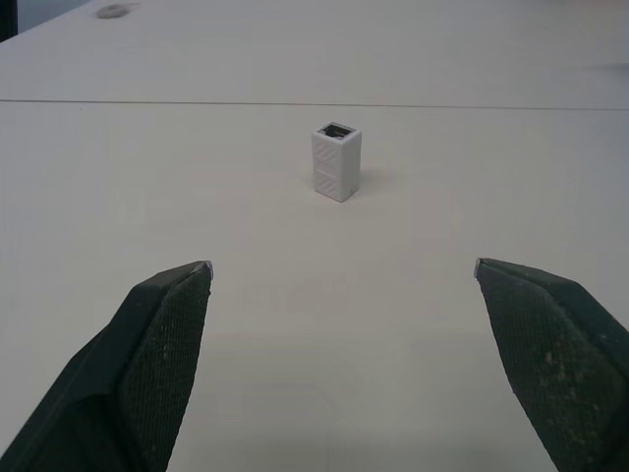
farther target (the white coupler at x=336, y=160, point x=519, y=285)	the white coupler at x=336, y=160
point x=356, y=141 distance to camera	207 mm
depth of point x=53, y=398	57 mm
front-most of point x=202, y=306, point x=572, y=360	point x=572, y=360
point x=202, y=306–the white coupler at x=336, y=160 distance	131 mm
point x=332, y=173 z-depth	212 mm
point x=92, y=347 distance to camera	64 mm
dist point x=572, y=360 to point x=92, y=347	80 mm
